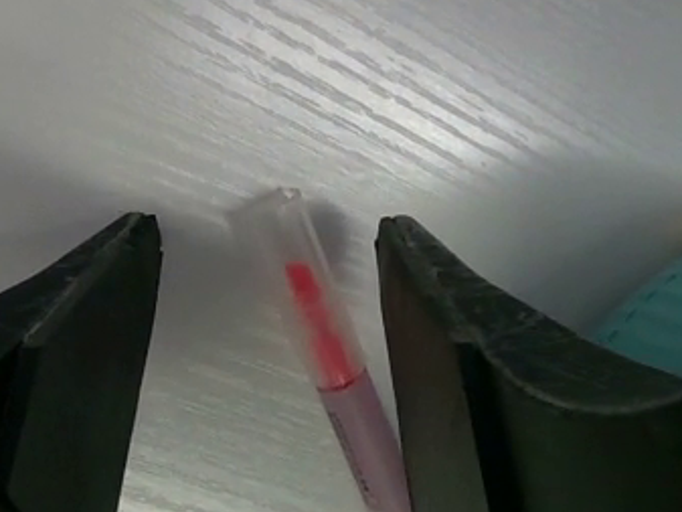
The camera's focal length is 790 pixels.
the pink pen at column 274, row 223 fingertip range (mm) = 7
